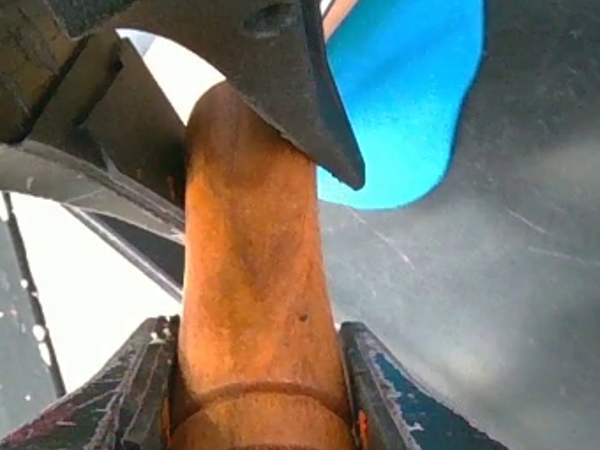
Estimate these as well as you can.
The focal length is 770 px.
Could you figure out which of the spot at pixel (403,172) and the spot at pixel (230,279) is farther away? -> the spot at pixel (403,172)
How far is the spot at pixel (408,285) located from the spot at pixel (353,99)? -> approx. 5.9 centimetres
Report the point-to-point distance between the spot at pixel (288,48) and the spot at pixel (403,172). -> approx. 11.6 centimetres
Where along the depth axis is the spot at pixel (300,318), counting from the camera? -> approx. 12.1 centimetres
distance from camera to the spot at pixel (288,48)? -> approx. 11.8 centimetres
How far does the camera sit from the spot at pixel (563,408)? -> approx. 21.4 centimetres
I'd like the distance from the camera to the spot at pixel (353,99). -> approx. 23.3 centimetres
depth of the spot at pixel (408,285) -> approx. 23.4 centimetres
